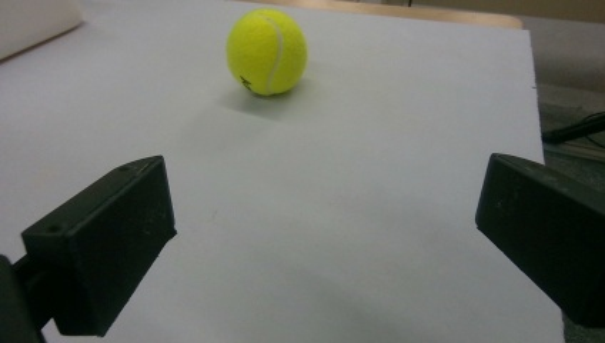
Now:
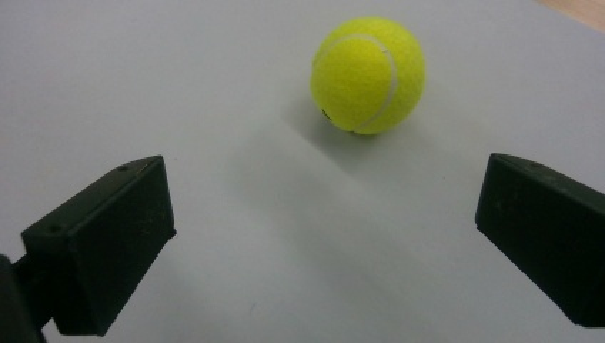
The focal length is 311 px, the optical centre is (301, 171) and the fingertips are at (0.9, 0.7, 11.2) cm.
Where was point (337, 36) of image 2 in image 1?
[238, 22]
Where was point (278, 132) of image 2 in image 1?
[213, 110]
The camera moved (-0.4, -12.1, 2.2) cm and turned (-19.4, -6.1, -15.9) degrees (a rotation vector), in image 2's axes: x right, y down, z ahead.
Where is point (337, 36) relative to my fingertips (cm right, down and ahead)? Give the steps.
Same point in image 1: (238, 22)
Lens distortion: small
Without the rotation = (238, 22) rotated by (19.4, 6.1, 15.9) degrees = (331, -147)
Parallax in y = -147 − 36 = -183 px
Pixels from centre = -147 − 171 = -318 px
Depth = (focal length × move down − pixels from centre × move ahead) ÷ parallax = (311 × (-12.1) − (-318) × 2.2) ÷ (-183) = (-3763.1 − (-699.6)) ÷ (-183) = -3063.5 ÷ (-183) = 16.7 cm
Right of the camera = (x − centre x) × depth ÷ focal length = (337 − 301) × 16.7 ÷ 311 = 1.9 cm
Down from the camera = (y − centre y) × depth ÷ focal length = (36 − 171) × 16.7 ÷ 311 = -7.2 cm
From the fingertips = (right, down, depth) − fingertips = (1.9, -7.2, 16.7) − (0.9, 0.7, 11.2) = (1.0, -7.9, 5.5) cm
Between the fingers? no
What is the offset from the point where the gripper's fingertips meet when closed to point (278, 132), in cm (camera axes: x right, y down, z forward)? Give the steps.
Same point in image 1: (213, 110)
Lens distortion: small
Without the rotation = (213, 110) rotated by (19.4, 6.1, 15.9) degrees = (276, -29)
Parallax in y = -29 − 132 = -161 px
Pixels from centre = -29 − 171 = -200 px
Depth = (focal length × move down − pixels from centre × move ahead) ÷ parallax = (311 × (-12.1) − (-200) × 2.2) ÷ (-161) = (-3763.1 − (-440)) ÷ (-161) = -3323.1 ÷ (-161) = 20.6 cm
Right of the camera = (x − centre x) × depth ÷ focal length = (278 − 301) × 20.6 ÷ 311 = -1.5 cm
Down from the camera = (y − centre y) × depth ÷ focal length = (132 − 171) × 20.6 ÷ 311 = -2.6 cm
From the fingertips = (right, down, depth) − fingertips = (-1.5, -2.6, 20.6) − (0.9, 0.7, 11.2) = (-2.4, -3.3, 9.4) cm
Between the fingers? no
